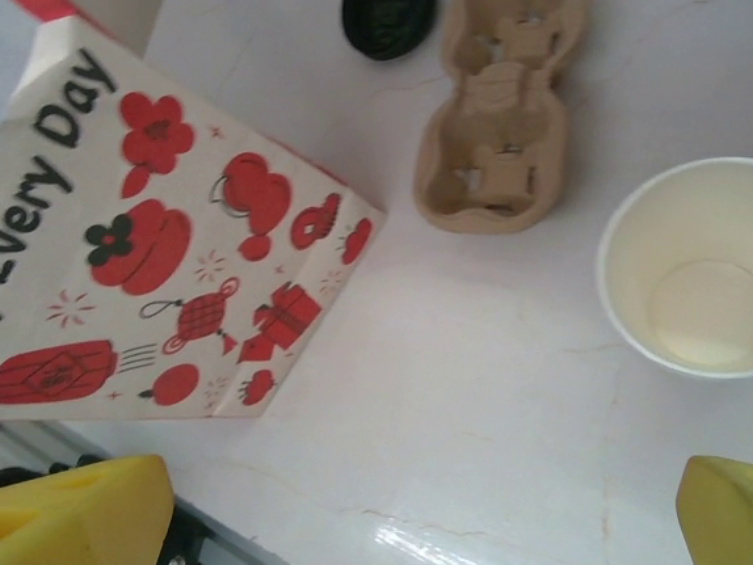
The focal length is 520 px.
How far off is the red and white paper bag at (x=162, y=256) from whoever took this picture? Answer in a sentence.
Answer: It's roughly 289 mm from the lens.
